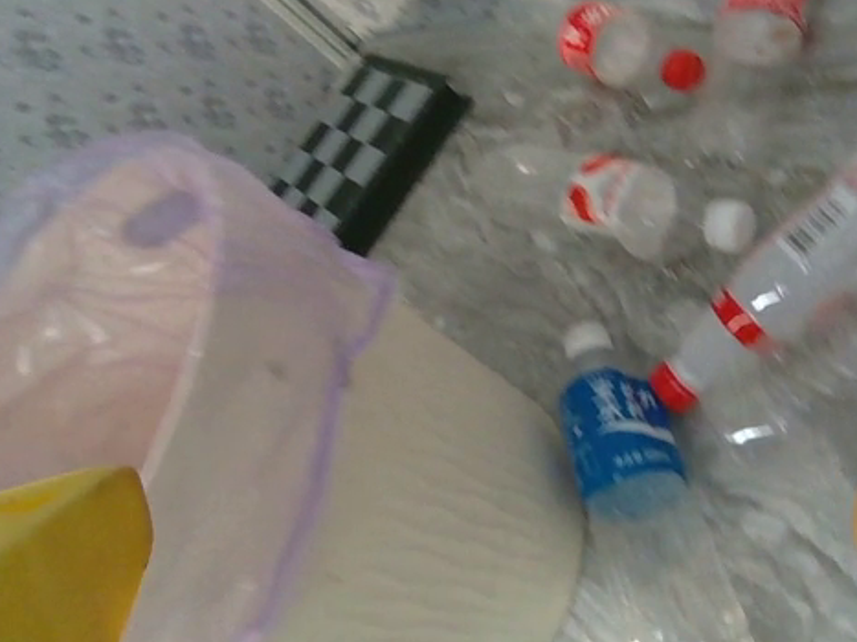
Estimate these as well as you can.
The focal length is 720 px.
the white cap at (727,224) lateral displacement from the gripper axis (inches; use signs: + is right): 6
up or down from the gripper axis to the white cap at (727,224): down
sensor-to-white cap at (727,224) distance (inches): 17
